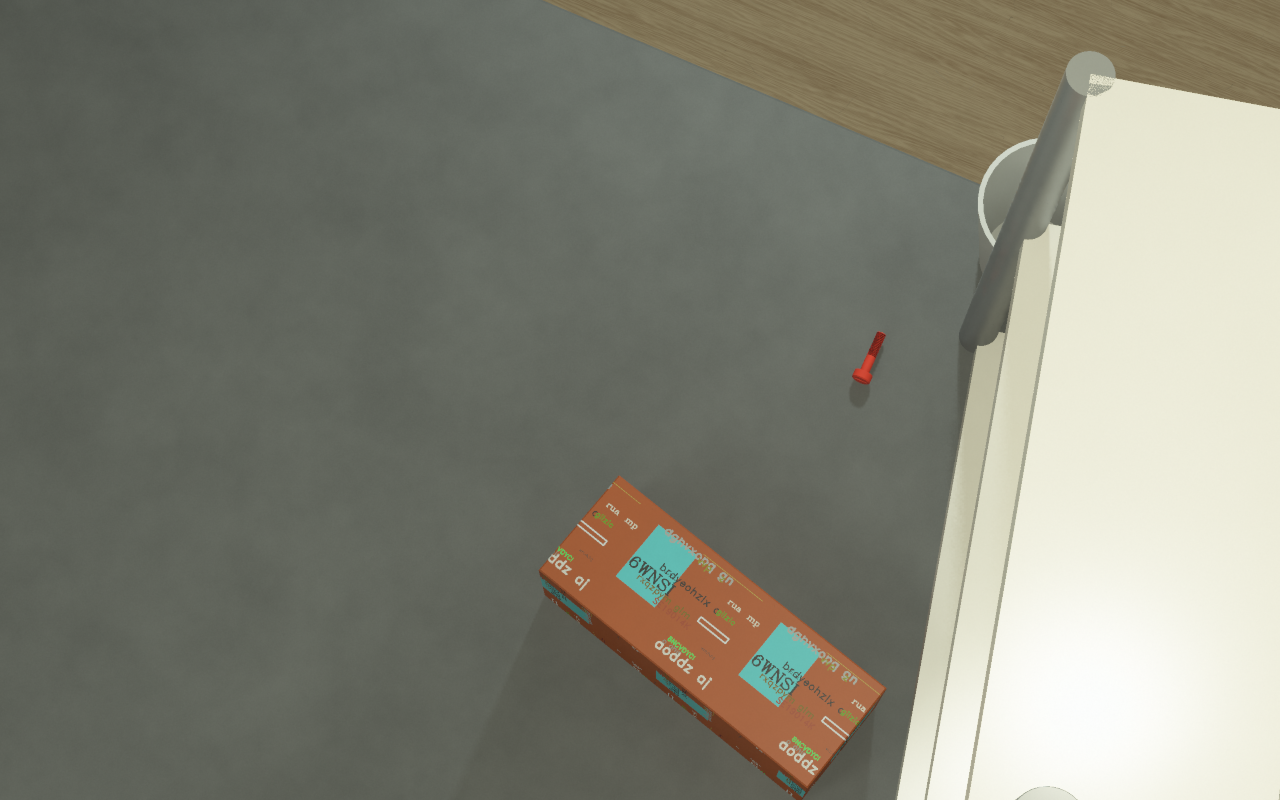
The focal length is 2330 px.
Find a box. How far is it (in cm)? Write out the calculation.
Position in the image: (710, 638)
Edges: (573, 529), (843, 746)
Size in pixels = √((843 − 573)² + (746 − 529)²) = 346 px
Actual size ≈ 18.9 cm
Depth = focal length × actual size / size in pixels = 2330 × 18.9 / 346 = 127.3 cm
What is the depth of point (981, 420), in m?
1.36
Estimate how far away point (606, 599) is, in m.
1.28
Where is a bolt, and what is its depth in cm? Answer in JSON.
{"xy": [869, 360], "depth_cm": 138.2}
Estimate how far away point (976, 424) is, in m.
1.36
